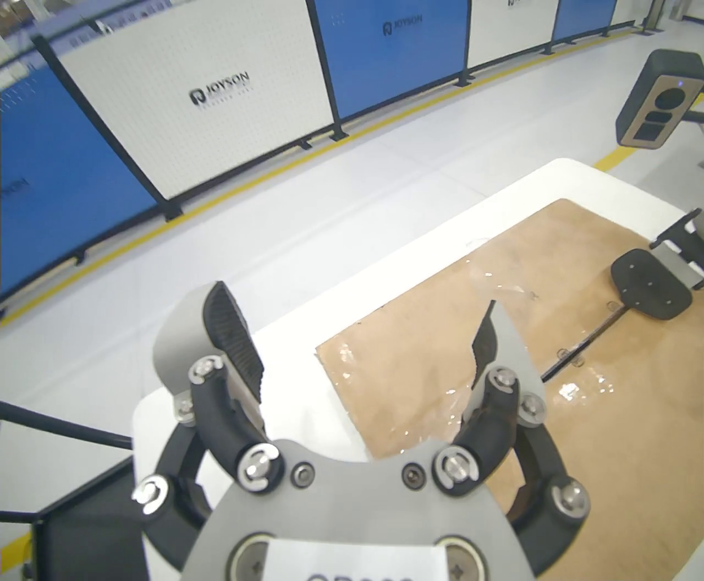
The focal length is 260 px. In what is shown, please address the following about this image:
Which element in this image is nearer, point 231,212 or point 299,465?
point 299,465

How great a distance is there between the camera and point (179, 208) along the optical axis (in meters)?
2.020

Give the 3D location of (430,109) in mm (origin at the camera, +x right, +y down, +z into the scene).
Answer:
(651, -1631, 2311)

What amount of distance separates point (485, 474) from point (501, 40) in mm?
3843

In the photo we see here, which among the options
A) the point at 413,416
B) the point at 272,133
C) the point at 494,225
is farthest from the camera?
the point at 272,133

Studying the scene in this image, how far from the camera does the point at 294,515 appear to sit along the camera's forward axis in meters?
0.052

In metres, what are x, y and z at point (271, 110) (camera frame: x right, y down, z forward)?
(-0.649, -1.349, 1.915)

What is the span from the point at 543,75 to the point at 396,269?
135.15 inches

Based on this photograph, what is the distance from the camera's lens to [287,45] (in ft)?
5.572

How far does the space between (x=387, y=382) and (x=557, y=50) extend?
4775mm

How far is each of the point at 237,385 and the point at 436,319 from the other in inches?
6.71

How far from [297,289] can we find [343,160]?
1.237m

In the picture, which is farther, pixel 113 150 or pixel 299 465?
pixel 113 150

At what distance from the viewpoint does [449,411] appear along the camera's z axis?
0.174 metres

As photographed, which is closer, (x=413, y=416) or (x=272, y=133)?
(x=413, y=416)

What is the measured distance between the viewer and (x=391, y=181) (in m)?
1.764

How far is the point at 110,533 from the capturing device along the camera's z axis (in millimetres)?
494

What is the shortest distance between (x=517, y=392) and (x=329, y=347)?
157mm

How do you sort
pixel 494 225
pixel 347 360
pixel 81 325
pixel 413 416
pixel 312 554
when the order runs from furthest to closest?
pixel 81 325 > pixel 494 225 > pixel 347 360 > pixel 413 416 > pixel 312 554

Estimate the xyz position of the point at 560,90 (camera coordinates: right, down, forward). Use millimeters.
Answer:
(1836, -1823, 2205)

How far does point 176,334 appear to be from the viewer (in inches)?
3.03

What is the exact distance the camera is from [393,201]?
5.347 ft

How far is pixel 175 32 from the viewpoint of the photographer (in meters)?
1.372
